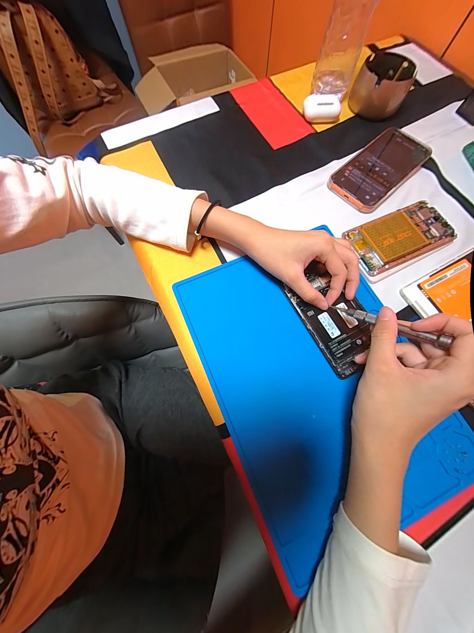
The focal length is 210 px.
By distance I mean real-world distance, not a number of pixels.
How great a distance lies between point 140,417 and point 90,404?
10.2 centimetres

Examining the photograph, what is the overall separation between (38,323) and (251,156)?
0.496 meters

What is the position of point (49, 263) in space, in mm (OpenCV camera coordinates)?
(-1026, -287, 1132)

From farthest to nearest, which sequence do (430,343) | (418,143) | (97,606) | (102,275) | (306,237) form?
1. (102,275)
2. (97,606)
3. (418,143)
4. (306,237)
5. (430,343)

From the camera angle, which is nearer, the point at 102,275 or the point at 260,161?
the point at 260,161

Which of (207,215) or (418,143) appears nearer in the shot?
(207,215)

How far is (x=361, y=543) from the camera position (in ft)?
0.492

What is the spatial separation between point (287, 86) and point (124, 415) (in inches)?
26.95

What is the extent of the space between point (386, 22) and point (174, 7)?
80.4 centimetres

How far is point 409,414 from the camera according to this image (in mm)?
156

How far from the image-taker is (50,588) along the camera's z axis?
258mm

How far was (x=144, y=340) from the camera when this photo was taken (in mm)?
505

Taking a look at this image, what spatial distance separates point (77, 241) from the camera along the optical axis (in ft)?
3.801

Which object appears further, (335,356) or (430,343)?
(335,356)

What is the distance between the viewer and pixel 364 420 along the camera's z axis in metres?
0.170

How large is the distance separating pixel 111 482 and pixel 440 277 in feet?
1.820

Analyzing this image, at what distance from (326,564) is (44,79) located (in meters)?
1.300

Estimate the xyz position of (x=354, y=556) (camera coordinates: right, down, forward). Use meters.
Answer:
(0.086, 0.174, 0.151)

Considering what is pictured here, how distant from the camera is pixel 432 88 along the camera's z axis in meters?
0.399

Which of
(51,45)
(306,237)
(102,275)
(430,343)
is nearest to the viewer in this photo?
(430,343)

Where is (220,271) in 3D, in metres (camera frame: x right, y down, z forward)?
(-0.021, -0.058, 0.269)

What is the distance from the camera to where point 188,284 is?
0.263 m

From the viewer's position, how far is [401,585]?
14.4 cm
